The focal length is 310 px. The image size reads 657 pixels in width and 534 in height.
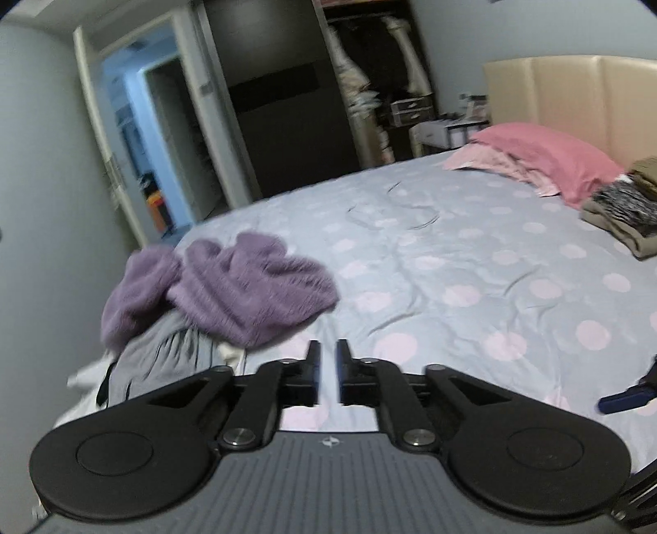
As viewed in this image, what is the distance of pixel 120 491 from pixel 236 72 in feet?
8.972

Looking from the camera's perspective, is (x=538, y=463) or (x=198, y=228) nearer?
(x=538, y=463)

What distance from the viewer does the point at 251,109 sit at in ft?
7.378

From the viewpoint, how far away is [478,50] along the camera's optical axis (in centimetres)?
150.2

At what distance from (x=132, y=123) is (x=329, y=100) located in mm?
2517

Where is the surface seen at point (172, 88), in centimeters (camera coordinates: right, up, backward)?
(-196.5, 230.4, -296.5)

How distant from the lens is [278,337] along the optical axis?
22.00 inches

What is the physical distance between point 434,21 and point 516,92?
3.805 feet

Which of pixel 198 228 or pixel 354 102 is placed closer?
pixel 198 228

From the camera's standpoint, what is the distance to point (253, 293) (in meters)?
0.519

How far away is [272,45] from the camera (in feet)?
6.566

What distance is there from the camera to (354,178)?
1432mm

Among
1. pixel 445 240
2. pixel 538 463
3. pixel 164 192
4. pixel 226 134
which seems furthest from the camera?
pixel 164 192

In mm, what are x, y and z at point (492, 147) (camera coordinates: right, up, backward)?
(709, 547, -1128)

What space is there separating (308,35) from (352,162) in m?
1.232

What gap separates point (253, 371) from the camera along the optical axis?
49.6cm

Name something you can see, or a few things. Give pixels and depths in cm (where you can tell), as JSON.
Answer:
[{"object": "wardrobe", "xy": [288, 103], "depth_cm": 228.0}, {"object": "headboard", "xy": [575, 95]}, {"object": "doorway", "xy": [140, 144], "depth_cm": 304.8}, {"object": "purple garment", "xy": [230, 292], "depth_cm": 50.4}, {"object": "pink pillow", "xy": [550, 156], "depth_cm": 81.8}]

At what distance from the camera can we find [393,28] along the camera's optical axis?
2.116 meters
